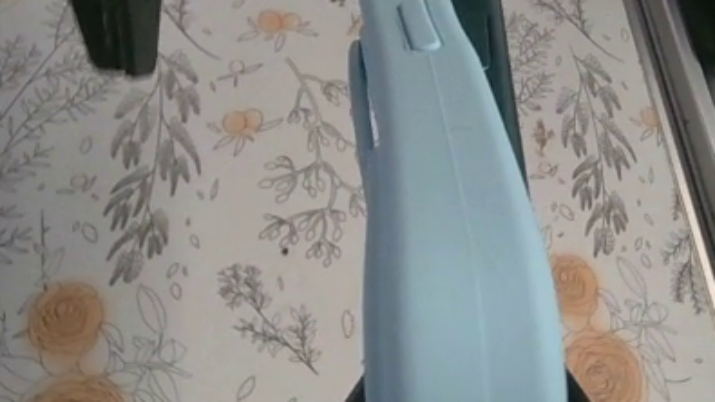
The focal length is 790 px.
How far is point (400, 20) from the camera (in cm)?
9.6
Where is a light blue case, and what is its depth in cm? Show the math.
Position in the image: (460, 310)
Edges: (369, 226), (535, 218)
Size in the image = √((535 − 369)² + (226 − 218)²) = 166 px
Real size ≈ 1.5 cm
Depth = focal length × real size / size in the image = 790 × 1.5 / 166 = 7.1 cm
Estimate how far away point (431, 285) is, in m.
0.067
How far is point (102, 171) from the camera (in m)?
0.325
